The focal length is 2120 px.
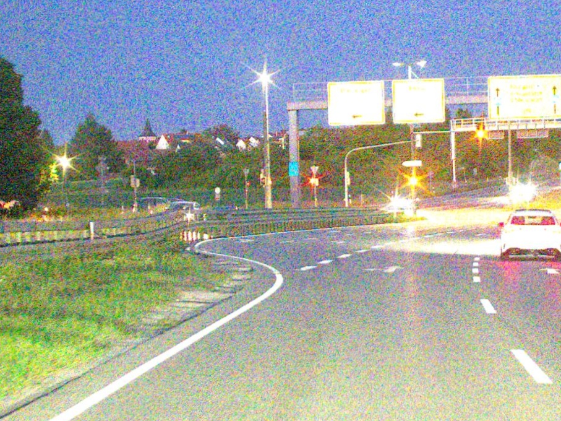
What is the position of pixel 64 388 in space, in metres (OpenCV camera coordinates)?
(-1.79, 1.47, 17.76)

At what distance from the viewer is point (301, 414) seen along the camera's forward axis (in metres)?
15.0

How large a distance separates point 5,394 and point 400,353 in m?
5.56

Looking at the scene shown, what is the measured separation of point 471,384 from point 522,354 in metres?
3.22

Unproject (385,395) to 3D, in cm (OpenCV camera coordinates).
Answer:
(81, 143, 1642)

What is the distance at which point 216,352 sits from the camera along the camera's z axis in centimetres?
2133

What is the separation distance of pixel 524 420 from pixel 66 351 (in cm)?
649

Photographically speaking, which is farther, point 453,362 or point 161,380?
point 453,362

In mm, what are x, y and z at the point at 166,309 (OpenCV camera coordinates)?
(-1584, 1371, 29549)

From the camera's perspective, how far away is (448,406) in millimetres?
15502

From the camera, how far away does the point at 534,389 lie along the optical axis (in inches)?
662

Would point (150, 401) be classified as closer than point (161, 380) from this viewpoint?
Yes

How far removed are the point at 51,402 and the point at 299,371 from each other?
10.5 ft

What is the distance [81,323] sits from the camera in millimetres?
23797

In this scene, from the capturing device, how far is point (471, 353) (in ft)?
68.5

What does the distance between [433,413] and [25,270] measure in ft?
58.3

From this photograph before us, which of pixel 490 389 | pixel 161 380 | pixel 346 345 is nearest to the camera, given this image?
pixel 490 389

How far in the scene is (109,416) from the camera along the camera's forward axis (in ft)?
49.1

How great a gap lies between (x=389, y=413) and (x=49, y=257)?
2316 cm

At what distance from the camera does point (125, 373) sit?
18753 millimetres

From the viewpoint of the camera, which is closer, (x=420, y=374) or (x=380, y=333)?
(x=420, y=374)

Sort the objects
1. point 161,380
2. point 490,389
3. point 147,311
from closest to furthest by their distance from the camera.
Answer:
point 490,389 → point 161,380 → point 147,311

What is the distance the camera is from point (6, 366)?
18.2m
